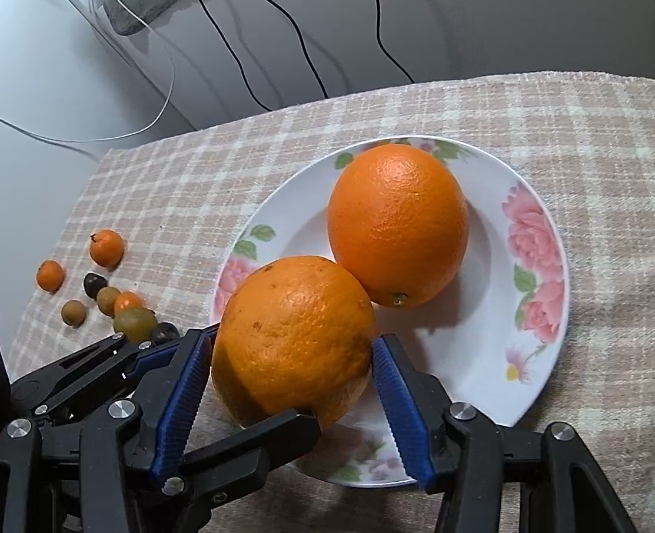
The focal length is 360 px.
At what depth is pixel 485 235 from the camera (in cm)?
16.6

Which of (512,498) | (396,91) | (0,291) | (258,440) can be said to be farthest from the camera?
(0,291)

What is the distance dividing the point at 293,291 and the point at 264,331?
1.6 centimetres

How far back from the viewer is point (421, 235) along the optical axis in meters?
0.133

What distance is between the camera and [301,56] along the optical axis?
1.485ft

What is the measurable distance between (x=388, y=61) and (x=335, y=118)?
0.225 metres

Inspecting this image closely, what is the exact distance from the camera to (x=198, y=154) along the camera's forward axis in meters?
0.340

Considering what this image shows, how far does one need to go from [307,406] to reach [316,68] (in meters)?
0.484

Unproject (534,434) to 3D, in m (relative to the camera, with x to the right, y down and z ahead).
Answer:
(0.055, 0.044, 0.076)

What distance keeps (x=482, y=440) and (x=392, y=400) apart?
3.5cm

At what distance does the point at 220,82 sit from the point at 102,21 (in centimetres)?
24.3

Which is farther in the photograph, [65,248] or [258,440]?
[65,248]

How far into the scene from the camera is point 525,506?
0.209 feet

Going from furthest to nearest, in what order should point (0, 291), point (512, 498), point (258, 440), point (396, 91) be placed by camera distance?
point (0, 291) > point (396, 91) > point (512, 498) > point (258, 440)

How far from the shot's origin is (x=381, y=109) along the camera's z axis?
0.265 m

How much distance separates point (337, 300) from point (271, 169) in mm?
193

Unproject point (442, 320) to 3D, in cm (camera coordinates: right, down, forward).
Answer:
(5.6, 2.6, 16.9)

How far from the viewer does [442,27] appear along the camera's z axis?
359 millimetres

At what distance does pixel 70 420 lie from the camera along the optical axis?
120mm

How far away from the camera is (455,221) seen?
0.136 meters

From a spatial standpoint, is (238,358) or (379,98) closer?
(238,358)

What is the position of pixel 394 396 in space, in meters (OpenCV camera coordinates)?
(0.020, 0.037, 0.099)
